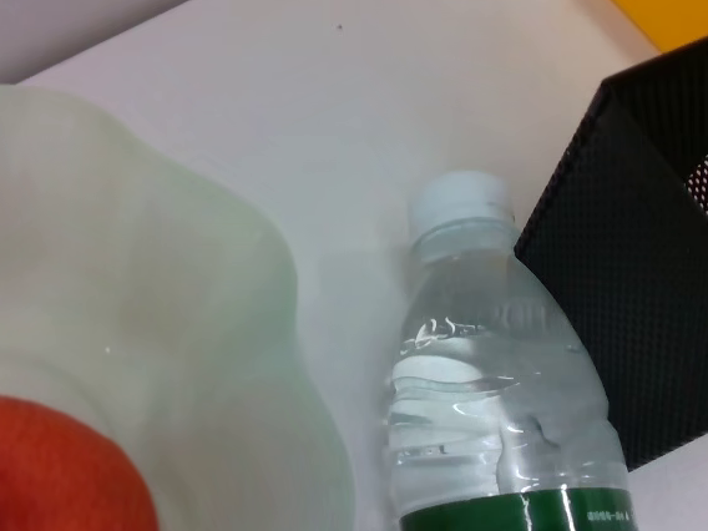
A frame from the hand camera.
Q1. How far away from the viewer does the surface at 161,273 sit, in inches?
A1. I'd estimate 8.7 in.

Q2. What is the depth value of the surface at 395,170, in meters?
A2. Depth: 0.280 m.

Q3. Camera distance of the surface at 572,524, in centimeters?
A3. It's roughly 17.6 cm from the lens.

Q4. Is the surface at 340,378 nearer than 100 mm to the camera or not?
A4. no

